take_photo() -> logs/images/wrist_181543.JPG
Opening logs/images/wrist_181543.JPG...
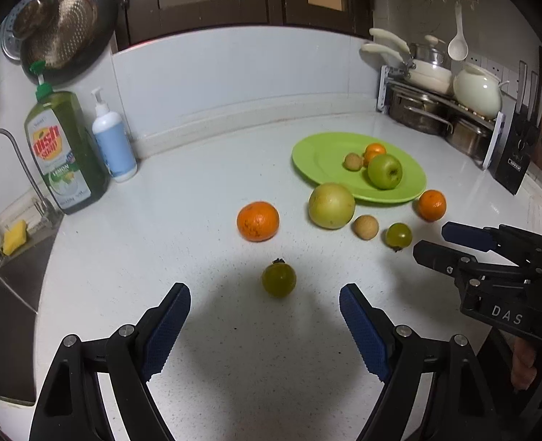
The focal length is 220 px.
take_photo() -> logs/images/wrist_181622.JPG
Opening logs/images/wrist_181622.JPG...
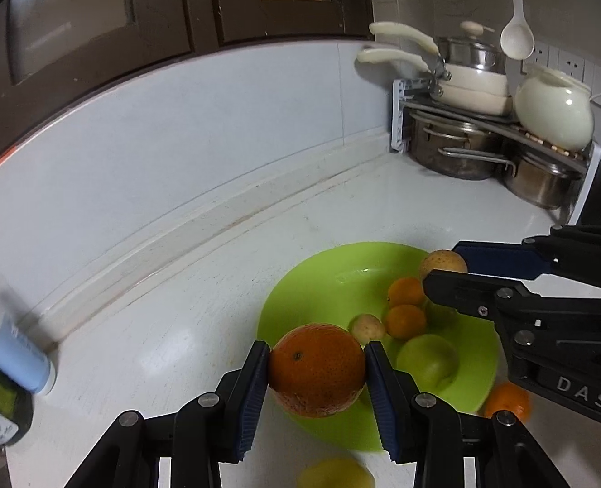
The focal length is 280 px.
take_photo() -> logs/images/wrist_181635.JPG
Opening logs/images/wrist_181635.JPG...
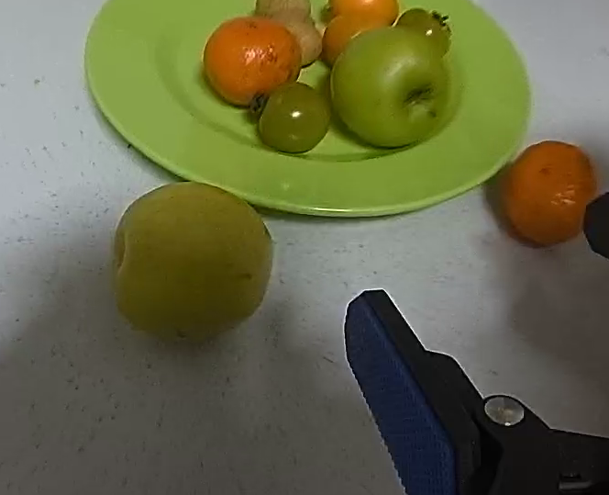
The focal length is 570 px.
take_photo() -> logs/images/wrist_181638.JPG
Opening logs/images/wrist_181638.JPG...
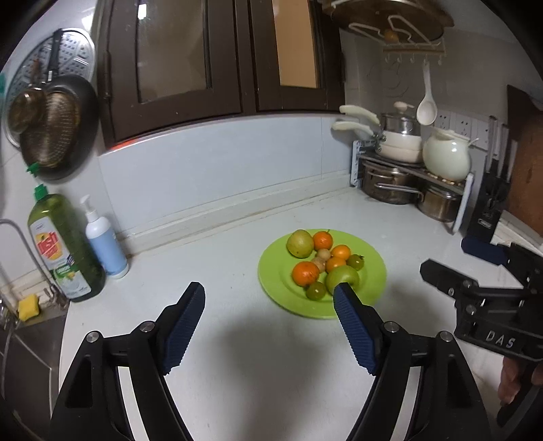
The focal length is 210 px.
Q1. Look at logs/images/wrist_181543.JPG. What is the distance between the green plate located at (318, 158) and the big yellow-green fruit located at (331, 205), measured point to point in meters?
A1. 0.160

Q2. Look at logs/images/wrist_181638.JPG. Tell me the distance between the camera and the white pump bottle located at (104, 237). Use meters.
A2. 0.306

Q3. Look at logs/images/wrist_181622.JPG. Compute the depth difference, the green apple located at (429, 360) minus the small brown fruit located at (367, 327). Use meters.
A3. -0.051

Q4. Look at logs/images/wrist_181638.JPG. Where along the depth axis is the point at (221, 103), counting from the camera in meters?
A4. 0.452

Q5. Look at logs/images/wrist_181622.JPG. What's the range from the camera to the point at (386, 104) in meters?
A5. 0.514

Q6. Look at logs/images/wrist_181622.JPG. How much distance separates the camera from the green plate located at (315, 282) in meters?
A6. 0.281

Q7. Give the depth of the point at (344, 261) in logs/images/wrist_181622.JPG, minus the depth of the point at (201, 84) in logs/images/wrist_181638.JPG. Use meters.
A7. -0.119

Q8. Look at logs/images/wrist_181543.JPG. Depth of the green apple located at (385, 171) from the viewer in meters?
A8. 0.256

